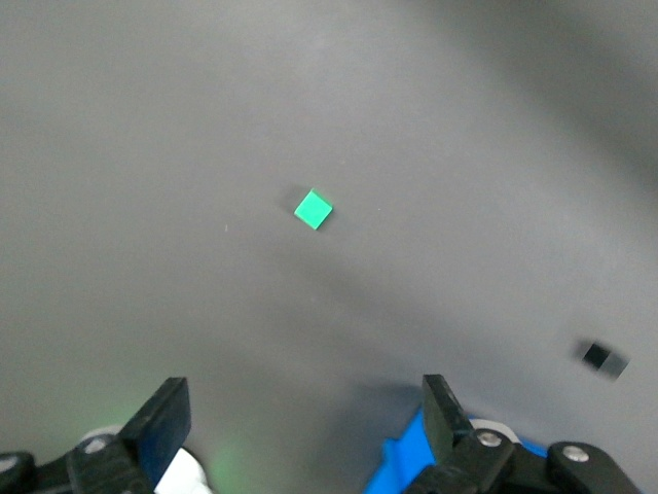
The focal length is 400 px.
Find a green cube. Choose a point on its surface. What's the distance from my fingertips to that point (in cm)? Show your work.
Where the fingertips would meet: at (307, 402), depth ≈ 16.4 cm
Green cube: at (314, 210), depth ≈ 53.8 cm
Ahead = object depth - fingertip depth = 53.8 - 16.4 = 37.4 cm
Right of the fingertips ≈ -1.4 cm
Down from the fingertips ≈ -11.7 cm
Total distance = √(ahead² + right² + down²) = √(37.4² + (-1.4)² + (-11.7)²) = 39.2 cm
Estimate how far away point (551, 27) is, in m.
0.480
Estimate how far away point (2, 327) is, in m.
0.600
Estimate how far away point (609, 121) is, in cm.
51.0
